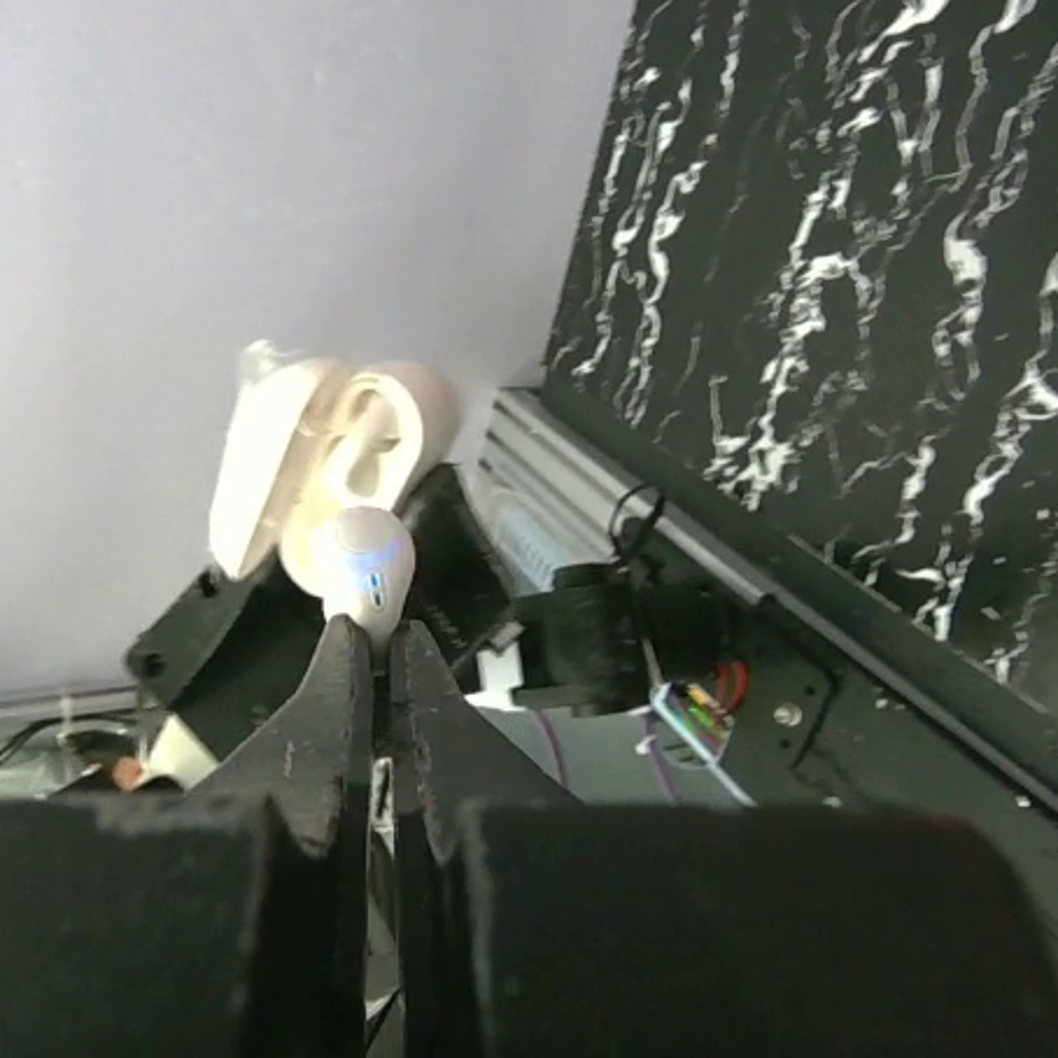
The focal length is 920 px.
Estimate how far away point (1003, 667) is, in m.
0.44
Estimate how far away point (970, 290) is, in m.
0.44
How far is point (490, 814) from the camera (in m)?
0.03
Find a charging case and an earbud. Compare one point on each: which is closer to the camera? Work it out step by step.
Charging case: pixel (329, 439), depth ≈ 20.2 cm
Earbud: pixel (362, 546), depth ≈ 13.8 cm
Depths: 13.8 < 20.2
Closer: earbud
